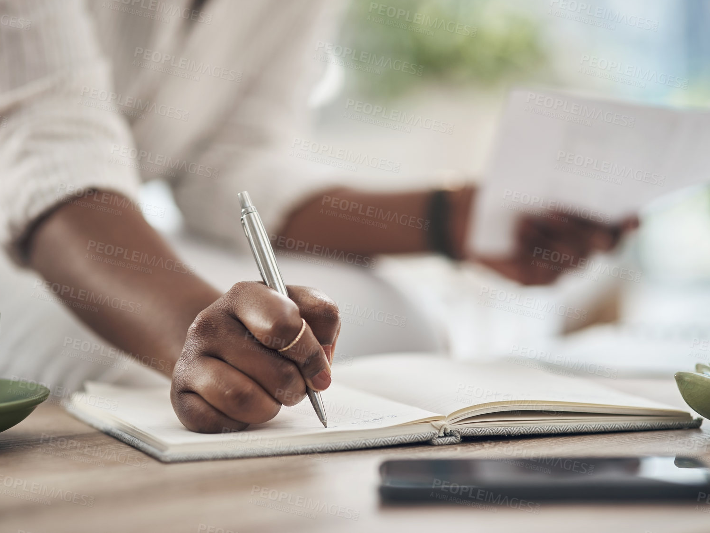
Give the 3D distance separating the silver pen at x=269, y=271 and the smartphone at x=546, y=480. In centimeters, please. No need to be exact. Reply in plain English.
Straight line: 17 cm.

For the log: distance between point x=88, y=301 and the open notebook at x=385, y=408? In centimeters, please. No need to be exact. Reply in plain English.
I get 21 cm.

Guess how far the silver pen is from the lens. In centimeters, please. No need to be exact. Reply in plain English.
Its depth is about 49 cm.

